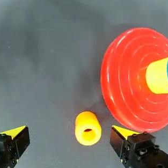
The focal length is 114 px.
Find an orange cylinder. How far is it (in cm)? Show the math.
Pixel: (87, 128)
Edge pixels: (75, 128), (101, 128)
Size in pixels = 101 − 75 = 26 px
True size ≈ 2.7 cm
Distance = focal length × true size ÷ size in pixels = 114 × 2.7 ÷ 26 = 11.8 cm
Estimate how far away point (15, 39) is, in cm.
17.2
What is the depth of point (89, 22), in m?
0.165
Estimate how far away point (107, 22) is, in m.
0.163
